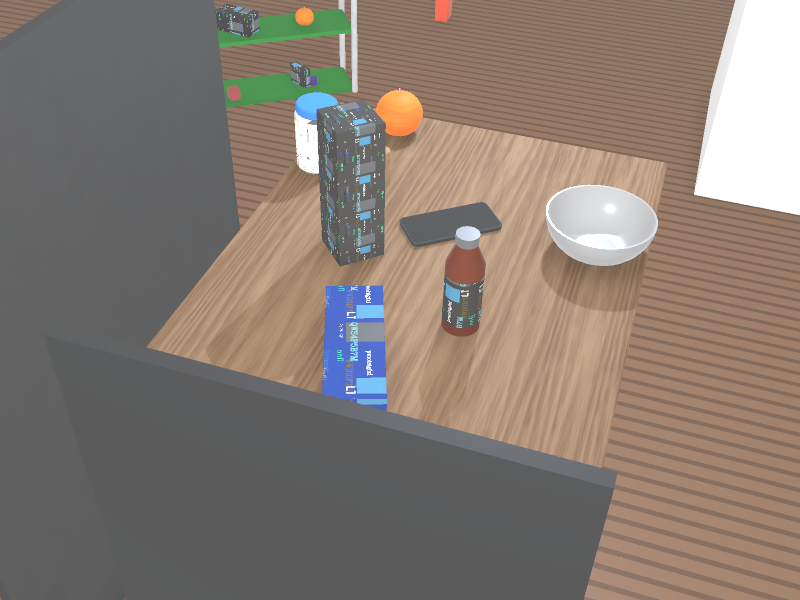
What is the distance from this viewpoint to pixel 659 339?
243.4 cm

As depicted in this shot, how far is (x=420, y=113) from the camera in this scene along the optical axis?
5.086ft

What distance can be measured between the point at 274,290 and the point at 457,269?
276 millimetres

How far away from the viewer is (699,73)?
11.809 feet

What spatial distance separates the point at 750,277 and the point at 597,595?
119.2 cm

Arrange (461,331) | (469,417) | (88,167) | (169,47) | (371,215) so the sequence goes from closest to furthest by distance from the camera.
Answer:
1. (469,417)
2. (461,331)
3. (371,215)
4. (88,167)
5. (169,47)

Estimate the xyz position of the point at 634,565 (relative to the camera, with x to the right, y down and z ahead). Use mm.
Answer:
(486, 550, 1909)

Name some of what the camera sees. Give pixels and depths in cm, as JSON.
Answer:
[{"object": "phone", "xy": [447, 223], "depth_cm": 137.6}]

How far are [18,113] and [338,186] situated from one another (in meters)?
0.429

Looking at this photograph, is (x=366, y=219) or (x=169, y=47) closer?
(x=366, y=219)

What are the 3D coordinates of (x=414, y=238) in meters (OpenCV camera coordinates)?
(0.021, -0.090, 1.346)

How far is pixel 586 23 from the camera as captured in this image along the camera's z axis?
3.930m

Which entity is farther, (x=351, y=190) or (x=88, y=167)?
(x=88, y=167)

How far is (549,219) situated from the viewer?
4.265 ft

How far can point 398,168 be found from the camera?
150.3cm

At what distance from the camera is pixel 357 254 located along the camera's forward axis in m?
1.306

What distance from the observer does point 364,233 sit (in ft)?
4.224

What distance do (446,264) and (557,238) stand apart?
21.8 centimetres
